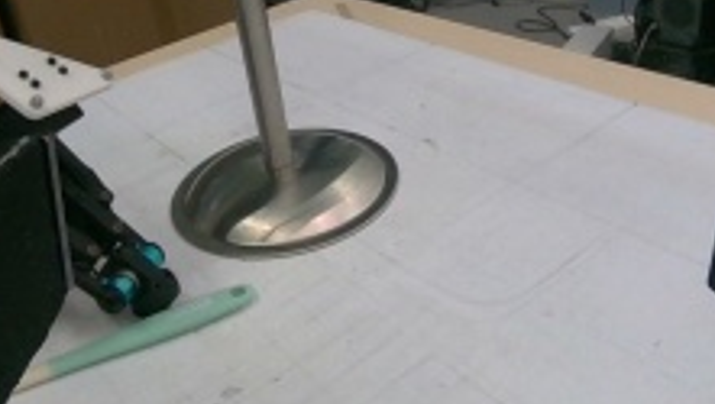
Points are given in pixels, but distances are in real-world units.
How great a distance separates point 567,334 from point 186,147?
12.42 inches

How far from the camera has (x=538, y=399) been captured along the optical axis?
0.300m

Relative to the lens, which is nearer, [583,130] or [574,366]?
[574,366]

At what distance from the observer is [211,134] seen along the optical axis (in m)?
0.538

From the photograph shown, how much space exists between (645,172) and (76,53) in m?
1.752

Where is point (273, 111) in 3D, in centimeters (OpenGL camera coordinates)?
(-5.2, 5.6, -42.7)

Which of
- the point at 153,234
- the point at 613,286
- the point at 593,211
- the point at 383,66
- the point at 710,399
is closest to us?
the point at 710,399

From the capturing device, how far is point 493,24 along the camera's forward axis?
235.8cm

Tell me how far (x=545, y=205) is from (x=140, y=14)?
5.709 feet

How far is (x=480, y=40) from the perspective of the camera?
0.642 metres

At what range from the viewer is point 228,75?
24.99 inches

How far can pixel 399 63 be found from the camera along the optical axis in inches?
23.84

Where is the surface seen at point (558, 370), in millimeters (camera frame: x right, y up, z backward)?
(84, -70, -312)

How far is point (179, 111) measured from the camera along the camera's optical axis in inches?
22.99

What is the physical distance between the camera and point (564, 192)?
42.0 centimetres

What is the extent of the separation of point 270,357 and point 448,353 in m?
0.082

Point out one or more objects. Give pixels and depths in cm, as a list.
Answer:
- spatula (147, 334): 35.8 cm

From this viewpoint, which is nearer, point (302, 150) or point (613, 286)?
point (613, 286)
